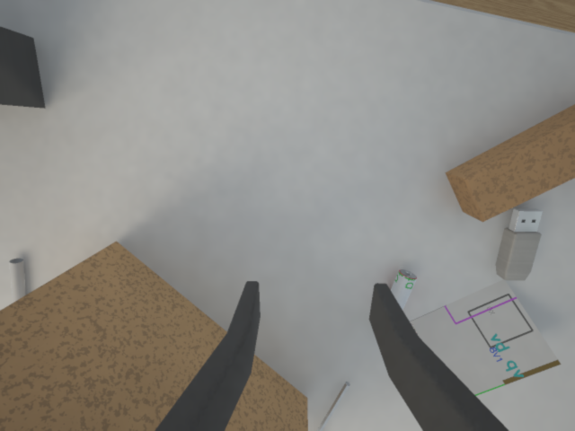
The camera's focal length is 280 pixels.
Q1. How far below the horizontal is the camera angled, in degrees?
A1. 73°

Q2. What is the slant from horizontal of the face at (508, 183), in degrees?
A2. 0°

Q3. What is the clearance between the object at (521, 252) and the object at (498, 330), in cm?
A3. 0.4 centimetres

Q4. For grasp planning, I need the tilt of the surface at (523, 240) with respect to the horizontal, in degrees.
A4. 0°

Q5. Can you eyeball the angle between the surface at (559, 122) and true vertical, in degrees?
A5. 0°

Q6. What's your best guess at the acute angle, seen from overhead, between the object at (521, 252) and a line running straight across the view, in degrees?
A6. 90°

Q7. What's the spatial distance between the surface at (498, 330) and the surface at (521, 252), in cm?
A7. 5.1 centimetres

